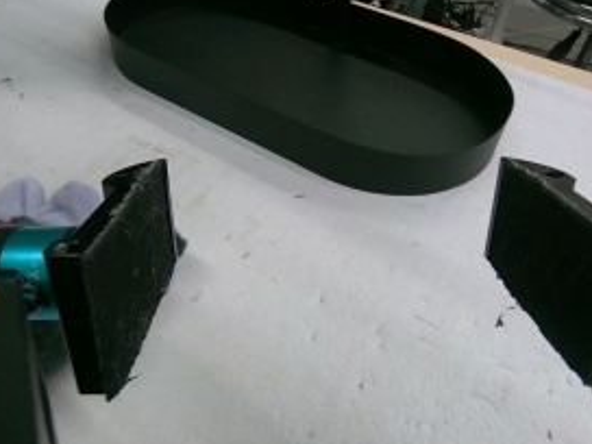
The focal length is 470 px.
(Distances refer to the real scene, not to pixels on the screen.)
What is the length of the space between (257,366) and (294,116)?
0.175m

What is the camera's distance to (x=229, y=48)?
1.197 feet

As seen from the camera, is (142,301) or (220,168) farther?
(220,168)

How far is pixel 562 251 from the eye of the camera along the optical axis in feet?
0.283

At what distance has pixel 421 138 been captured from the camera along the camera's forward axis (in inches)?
11.90

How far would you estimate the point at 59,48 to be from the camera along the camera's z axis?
0.350 meters

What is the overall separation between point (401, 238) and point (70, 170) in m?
0.184

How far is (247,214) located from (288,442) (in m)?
0.115

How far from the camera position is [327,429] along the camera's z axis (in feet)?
0.578

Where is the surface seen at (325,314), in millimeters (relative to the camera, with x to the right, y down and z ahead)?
(13, 41, 210)

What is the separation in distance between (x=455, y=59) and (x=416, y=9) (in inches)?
55.62

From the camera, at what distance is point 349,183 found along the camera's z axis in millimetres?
266

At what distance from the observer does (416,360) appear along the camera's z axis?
0.198m

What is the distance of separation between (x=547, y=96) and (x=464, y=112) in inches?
2.98

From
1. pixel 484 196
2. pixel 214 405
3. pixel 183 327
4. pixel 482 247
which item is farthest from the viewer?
pixel 484 196

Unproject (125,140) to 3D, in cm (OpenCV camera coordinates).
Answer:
(-10.3, -4.9, 28.3)

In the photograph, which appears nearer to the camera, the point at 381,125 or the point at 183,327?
the point at 183,327

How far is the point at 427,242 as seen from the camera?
24.3 cm

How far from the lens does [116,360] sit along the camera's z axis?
0.080m

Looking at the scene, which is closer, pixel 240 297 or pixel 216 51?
pixel 240 297

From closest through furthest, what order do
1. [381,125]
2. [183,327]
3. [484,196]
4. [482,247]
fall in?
[183,327] < [482,247] < [484,196] < [381,125]

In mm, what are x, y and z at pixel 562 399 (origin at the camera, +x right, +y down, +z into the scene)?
(107, 71, 190)

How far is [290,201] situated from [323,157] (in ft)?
0.100
